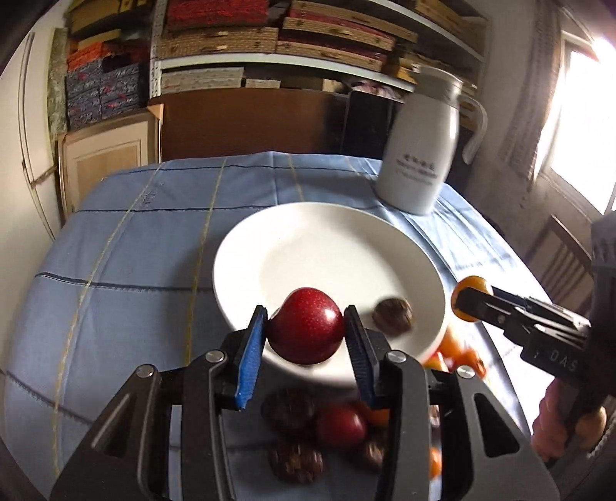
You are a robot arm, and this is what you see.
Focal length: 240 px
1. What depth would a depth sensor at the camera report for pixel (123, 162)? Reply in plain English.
About 80.3 cm.
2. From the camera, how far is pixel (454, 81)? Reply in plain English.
About 27.7 cm.
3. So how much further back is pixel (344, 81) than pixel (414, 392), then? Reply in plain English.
By about 94.5 cm.
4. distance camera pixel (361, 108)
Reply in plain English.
The camera is 95.2 cm from pixel (361, 108).
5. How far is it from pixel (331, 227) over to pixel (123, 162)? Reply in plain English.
They're about 106.6 cm apart.
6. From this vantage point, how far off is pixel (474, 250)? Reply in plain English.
37.7 cm.
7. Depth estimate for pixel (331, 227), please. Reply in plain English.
It's roughly 33.6 cm from the lens.
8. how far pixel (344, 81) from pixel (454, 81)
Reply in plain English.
Approximately 94.2 cm.
